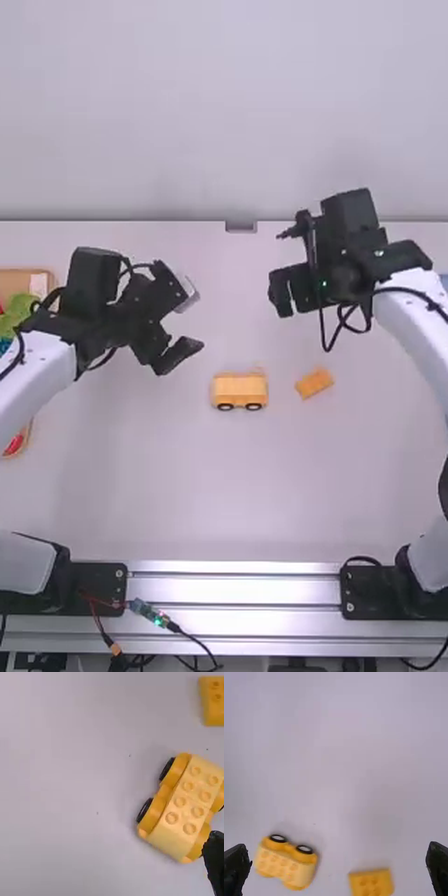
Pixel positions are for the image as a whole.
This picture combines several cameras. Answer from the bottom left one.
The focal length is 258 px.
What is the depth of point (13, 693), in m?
0.315
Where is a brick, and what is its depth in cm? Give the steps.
Location: (220, 701)
Edge pixels: (219, 676), (219, 726)
Size in the image = 726 - 676 = 50 px
Real size ≈ 5.8 cm
Depth = focal length * real size / size in the image = 258 * 5.8 / 50 = 29.9 cm
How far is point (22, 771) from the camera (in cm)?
27.7
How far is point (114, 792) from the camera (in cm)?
26.4
